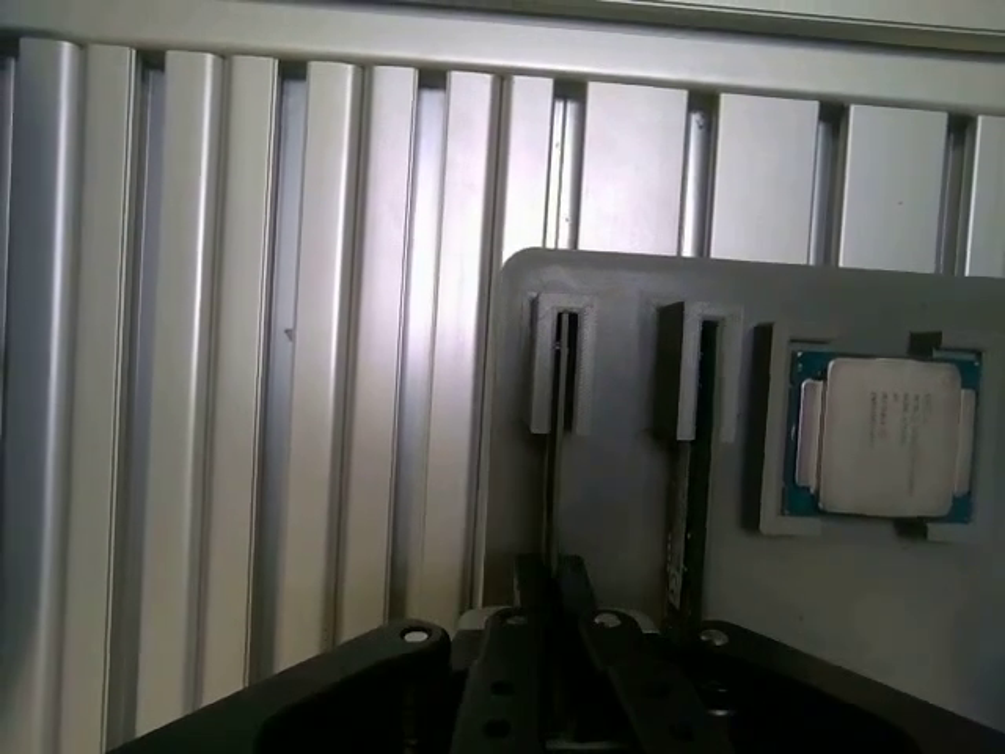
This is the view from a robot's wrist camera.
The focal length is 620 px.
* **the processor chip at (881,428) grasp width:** 50 millimeters
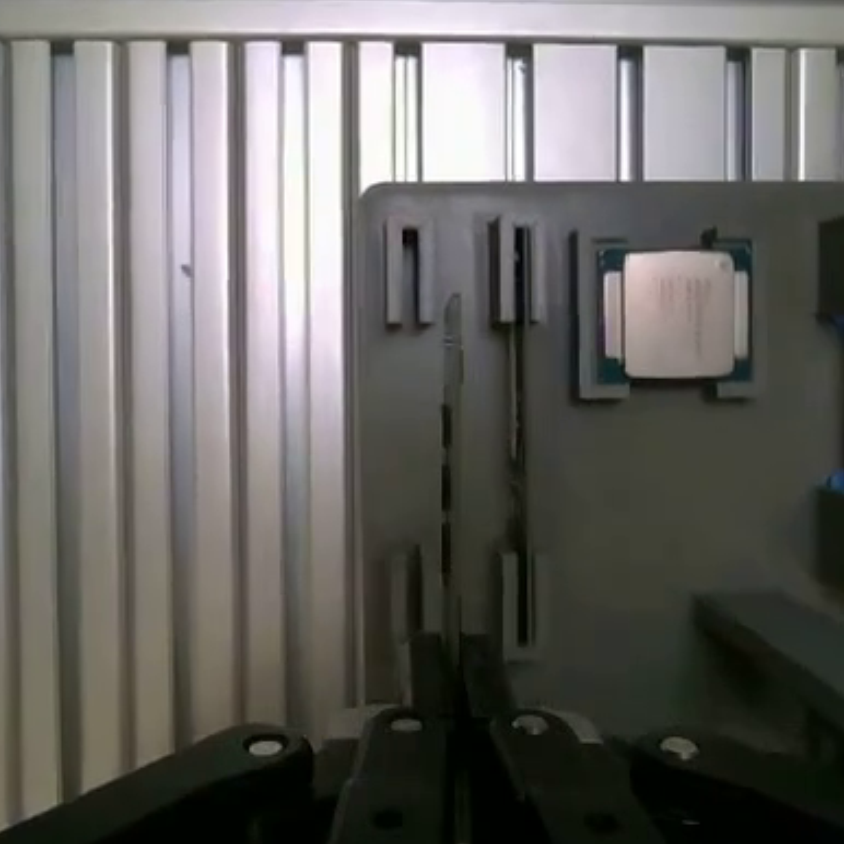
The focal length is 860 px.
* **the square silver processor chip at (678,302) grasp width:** 48 millimeters
